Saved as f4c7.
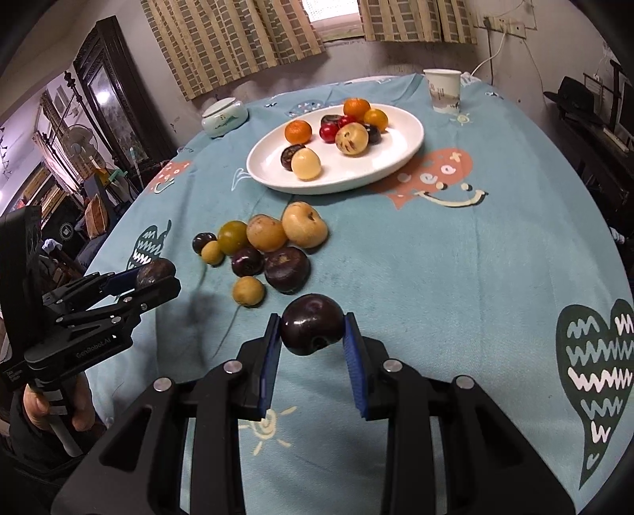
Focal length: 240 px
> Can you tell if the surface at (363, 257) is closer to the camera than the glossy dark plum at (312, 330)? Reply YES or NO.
NO
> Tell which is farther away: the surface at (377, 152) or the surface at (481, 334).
The surface at (377, 152) is deeper.
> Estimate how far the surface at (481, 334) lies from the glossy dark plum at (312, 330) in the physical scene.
12.4 cm
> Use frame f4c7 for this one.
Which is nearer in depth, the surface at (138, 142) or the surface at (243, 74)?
The surface at (243, 74), it seems.
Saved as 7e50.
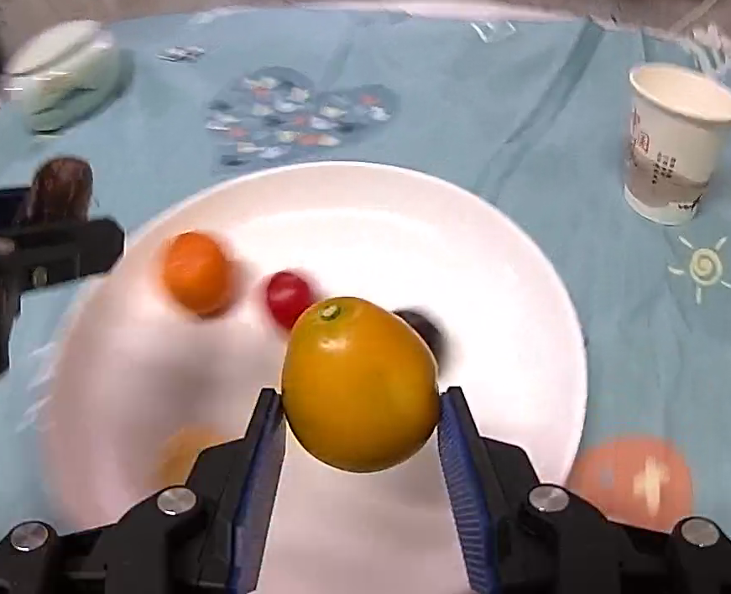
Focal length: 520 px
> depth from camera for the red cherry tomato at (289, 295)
The depth is 24.6 cm.
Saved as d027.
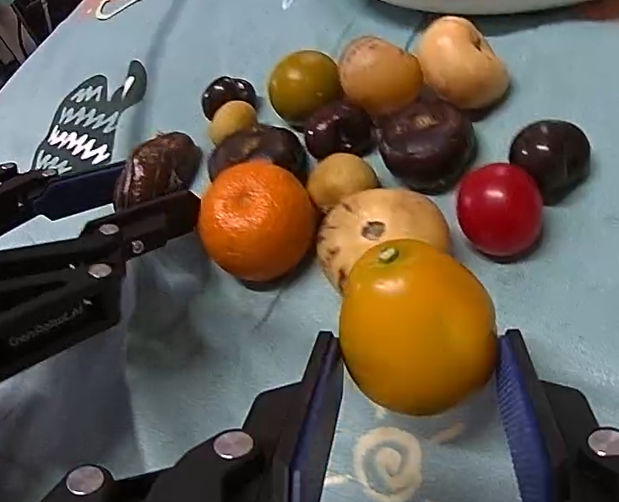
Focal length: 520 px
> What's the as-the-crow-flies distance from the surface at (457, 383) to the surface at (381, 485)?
6.5 cm
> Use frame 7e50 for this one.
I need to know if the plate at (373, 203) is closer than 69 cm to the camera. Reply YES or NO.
YES
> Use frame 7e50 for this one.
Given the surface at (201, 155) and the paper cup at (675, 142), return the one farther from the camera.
It's the surface at (201, 155).
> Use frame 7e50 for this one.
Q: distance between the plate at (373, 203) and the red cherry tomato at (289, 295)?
Around 8.0 cm, point to point.
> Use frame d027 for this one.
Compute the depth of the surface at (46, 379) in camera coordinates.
Roughly 23.0 cm from the viewpoint.
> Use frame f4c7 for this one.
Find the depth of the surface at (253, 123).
The surface at (253, 123) sits about 53.6 cm away.
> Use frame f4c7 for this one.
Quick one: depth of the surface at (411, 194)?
Somewhere near 23.6 cm.
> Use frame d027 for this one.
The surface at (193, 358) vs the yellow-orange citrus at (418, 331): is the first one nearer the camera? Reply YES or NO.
NO
